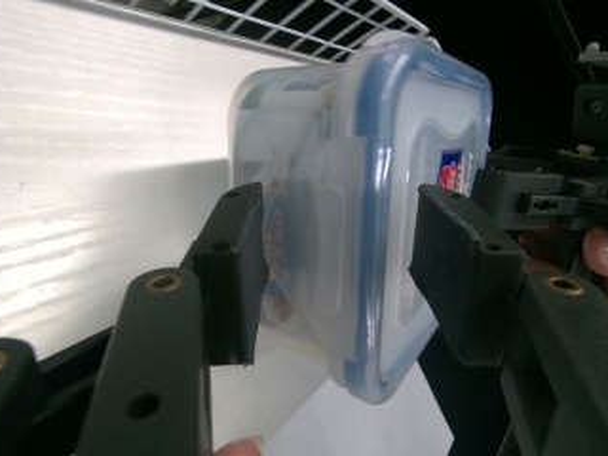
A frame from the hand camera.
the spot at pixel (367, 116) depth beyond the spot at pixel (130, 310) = 33 mm
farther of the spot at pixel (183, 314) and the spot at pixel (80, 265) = The spot at pixel (80, 265)
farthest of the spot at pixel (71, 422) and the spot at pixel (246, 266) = The spot at pixel (246, 266)
